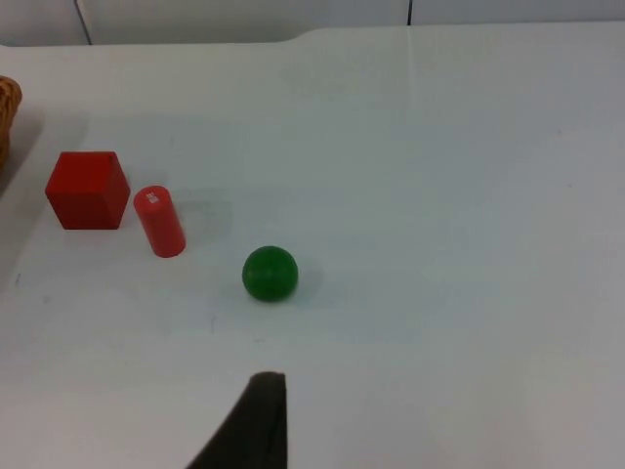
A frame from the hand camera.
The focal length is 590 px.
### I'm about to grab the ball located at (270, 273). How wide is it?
About 4.3 cm, judging by the image.

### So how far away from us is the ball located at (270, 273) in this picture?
Roughly 44.8 cm from the viewpoint.

